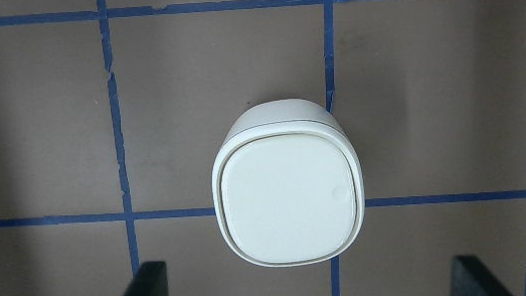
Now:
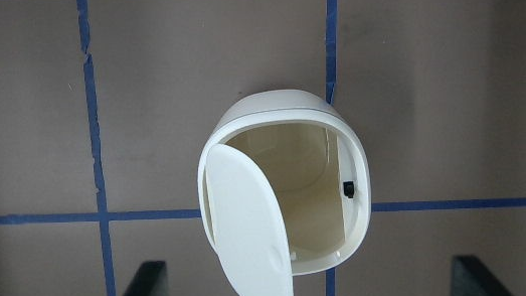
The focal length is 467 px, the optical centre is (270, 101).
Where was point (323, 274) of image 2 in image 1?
[327, 262]
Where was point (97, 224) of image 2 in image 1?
[123, 222]
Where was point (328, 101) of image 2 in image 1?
[327, 109]
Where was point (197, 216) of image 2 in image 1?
[213, 214]
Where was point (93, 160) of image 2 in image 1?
[118, 166]
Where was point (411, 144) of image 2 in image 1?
[405, 145]
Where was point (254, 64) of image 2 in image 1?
[260, 77]
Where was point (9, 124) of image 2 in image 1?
[43, 136]
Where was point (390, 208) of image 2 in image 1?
[387, 203]
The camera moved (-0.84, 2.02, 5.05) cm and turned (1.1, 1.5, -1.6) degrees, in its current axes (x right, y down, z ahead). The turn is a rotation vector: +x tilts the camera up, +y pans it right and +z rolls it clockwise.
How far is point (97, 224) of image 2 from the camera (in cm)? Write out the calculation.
Match in image 1: (123, 222)
Lens distortion: small
Corrected for the turn = (123, 222) rotated by (-1.1, -1.5, 1.6) degrees = (105, 228)
Disparity in x = 105 - 97 = 8 px, too small to triangulate
Depth by eye ≈ 49.8 cm
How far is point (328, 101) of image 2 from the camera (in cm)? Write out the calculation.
Match in image 1: (327, 109)
Lens distortion: small
Corrected for the turn = (327, 109) rotated by (-1.1, -1.5, 1.6) degrees = (314, 119)
Disparity in y = 119 - 101 = 18 px
Pixels from centre = 119 - 101 = 18 px
Depth = (focal length × move down - pixels from centre × move ahead) / disparity = (467 × 2.02 - 18 × 5.05) / 18 = (943.34 - 90.9) / 18 = 852.44 / 18 = 47.4 cm
